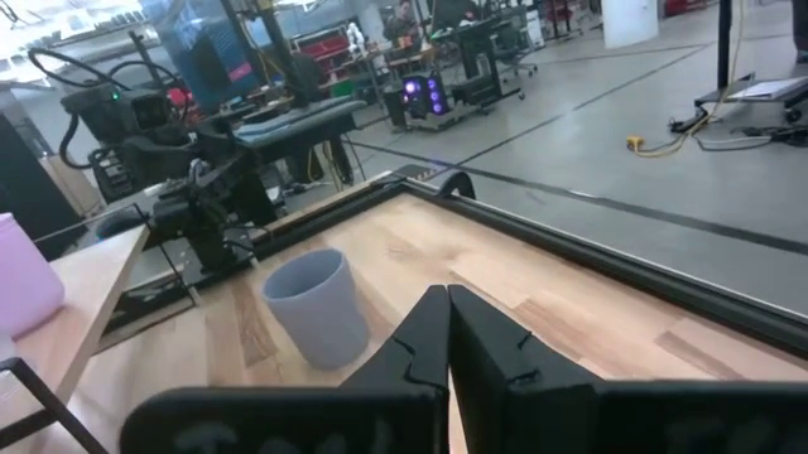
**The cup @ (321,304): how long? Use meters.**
0.123 m.

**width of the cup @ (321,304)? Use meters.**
0.072 m.

